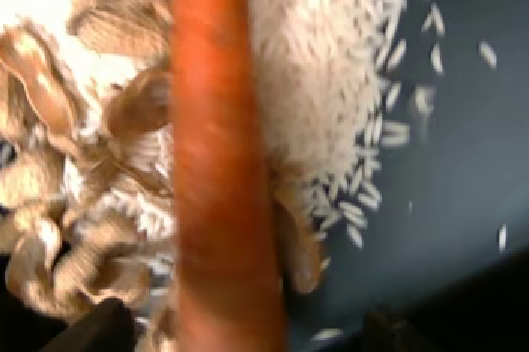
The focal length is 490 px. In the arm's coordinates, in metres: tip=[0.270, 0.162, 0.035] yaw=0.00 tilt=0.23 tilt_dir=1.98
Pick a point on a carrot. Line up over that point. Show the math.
Carrot: at (232, 333)
Going straight down, the gripper lands at: (246, 306)
Offset right in the image ≈ -0.003 m
Offset up in the image ≈ -0.006 m
Image right, in the arm's axes = (cos(yaw), sin(yaw)) = (cos(0.00), sin(0.00)) = (1.000, 0.000)
Image up, in the arm's axes = (-sin(yaw), cos(yaw)) = (0.000, 1.000)
Move = offset right × image right + offset up × image up = -0.003 × (1.000, 0.000) + (-0.006) × (0.000, 1.000) = (-0.003, -0.006) m
Goal = tip + move = (0.270, 0.162) + (-0.003, -0.006) = (0.267, 0.156) m
Length of the move = √((-0.003)² + (-0.006)²) = 0.007 m
Lined up to begin with (within 0.02 m)? 0.007 < 0.02, so yes
